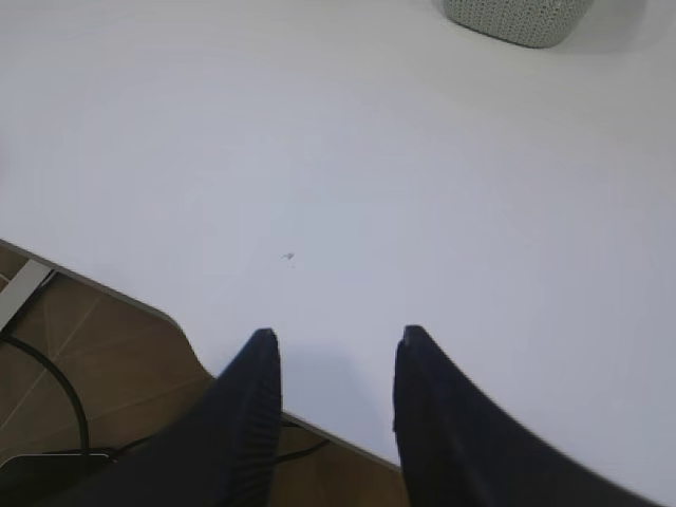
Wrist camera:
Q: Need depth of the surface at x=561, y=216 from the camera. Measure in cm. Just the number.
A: 39.0
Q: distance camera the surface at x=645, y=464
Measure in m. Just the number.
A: 0.298
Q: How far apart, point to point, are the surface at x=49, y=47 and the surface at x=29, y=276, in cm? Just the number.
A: 84.0
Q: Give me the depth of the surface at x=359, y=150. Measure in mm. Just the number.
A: 423
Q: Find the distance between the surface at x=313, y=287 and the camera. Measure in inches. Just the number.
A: 14.0
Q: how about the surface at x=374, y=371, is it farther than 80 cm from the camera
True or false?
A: false
